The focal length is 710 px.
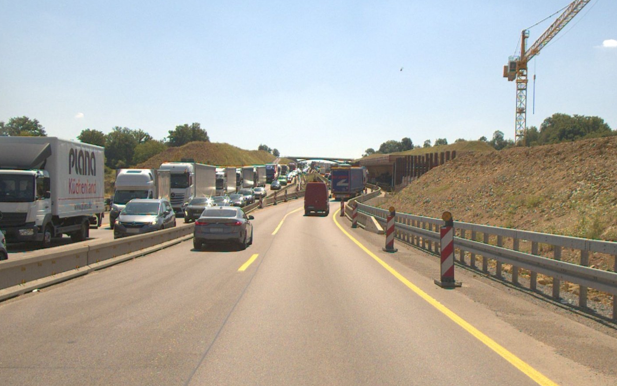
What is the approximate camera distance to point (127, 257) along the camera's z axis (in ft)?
63.5

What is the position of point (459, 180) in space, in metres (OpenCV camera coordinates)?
(11.45, -0.90, 53.47)

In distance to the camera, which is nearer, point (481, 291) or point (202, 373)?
point (202, 373)

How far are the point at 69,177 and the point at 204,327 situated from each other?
1849 cm

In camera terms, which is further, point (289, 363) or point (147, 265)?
point (147, 265)

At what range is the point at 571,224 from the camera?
2555 centimetres

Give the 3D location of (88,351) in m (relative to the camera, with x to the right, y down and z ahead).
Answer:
(-2.37, 1.63, 7.69)

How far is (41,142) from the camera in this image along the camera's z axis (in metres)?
24.9

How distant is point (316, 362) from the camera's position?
722 cm

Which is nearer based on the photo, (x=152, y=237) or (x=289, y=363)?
(x=289, y=363)

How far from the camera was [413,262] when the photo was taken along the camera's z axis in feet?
65.7

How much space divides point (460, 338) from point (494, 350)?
79 cm

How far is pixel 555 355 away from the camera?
25.7 feet

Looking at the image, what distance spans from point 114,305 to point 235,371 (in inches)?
200

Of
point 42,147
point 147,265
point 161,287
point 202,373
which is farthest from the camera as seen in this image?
point 42,147

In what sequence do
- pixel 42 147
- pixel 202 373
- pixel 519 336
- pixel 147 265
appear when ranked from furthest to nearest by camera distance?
pixel 42 147, pixel 147 265, pixel 519 336, pixel 202 373

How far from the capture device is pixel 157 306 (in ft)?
36.7

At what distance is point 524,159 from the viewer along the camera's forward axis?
4481cm

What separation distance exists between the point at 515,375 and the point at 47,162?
21327 millimetres

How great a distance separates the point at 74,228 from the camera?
2713cm

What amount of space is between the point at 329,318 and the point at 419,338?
1.71m

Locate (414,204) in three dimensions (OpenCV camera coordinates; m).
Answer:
(8.26, 0.84, 55.27)

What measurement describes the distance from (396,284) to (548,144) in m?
33.0
